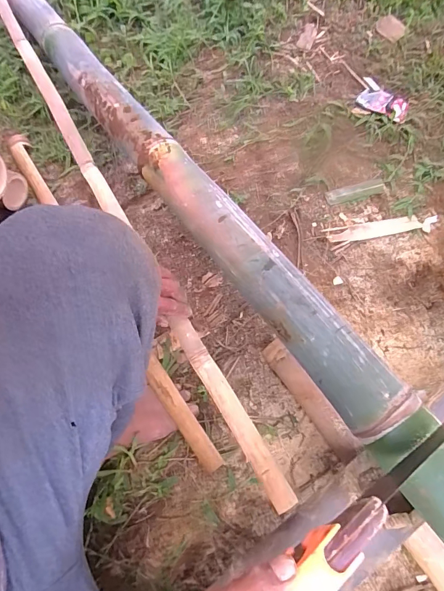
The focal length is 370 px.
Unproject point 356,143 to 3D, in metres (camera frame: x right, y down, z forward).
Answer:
(0.324, -0.367, 0.892)

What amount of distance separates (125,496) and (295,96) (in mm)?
961

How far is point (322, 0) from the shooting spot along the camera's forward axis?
1181 millimetres

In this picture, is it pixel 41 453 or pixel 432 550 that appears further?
pixel 432 550

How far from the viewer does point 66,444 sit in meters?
0.285

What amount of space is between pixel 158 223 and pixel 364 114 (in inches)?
23.40

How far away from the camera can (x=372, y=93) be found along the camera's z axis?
973mm

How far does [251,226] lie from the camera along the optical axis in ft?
1.785

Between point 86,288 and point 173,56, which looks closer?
point 86,288

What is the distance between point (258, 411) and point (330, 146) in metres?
0.640

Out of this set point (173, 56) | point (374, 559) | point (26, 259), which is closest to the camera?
point (26, 259)

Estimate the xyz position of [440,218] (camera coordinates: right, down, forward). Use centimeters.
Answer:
(48.7, -17.1, 82.3)

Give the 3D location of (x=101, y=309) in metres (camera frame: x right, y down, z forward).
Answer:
(-0.082, 0.009, 0.251)

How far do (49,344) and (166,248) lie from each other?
52.4 centimetres

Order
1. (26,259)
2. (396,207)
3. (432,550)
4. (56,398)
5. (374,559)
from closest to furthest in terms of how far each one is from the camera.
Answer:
(26,259) → (56,398) → (374,559) → (432,550) → (396,207)

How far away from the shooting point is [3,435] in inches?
10.52

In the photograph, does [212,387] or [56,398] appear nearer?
[56,398]

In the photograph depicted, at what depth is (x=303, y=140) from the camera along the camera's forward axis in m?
0.886

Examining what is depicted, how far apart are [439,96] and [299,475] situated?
1.025 m

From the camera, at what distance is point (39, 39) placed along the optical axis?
88.1 centimetres

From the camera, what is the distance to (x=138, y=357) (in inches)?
11.37

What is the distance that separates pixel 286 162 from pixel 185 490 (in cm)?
71.0

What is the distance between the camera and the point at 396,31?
1.113 meters
